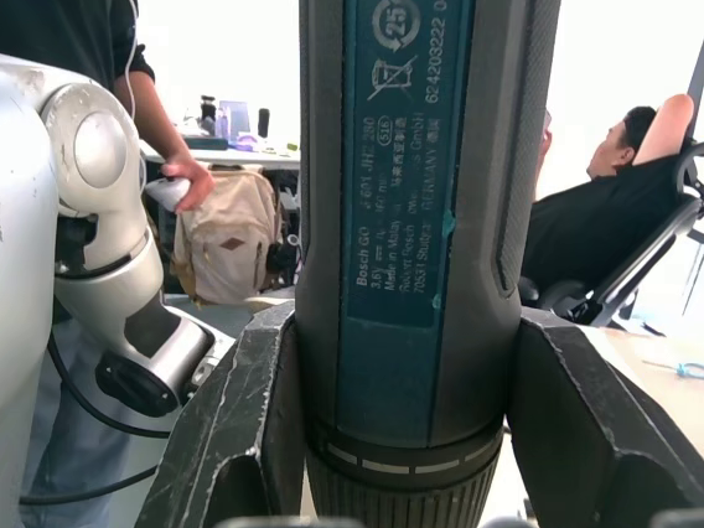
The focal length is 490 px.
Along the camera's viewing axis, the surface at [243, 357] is 0.07 m out.
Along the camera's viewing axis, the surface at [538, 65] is 0.06 m out.
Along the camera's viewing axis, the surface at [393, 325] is 0.07 m out.
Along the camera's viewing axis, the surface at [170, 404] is 0.35 m out.
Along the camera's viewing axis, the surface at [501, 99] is 0.06 m out.
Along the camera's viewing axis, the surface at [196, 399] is 0.07 m out.
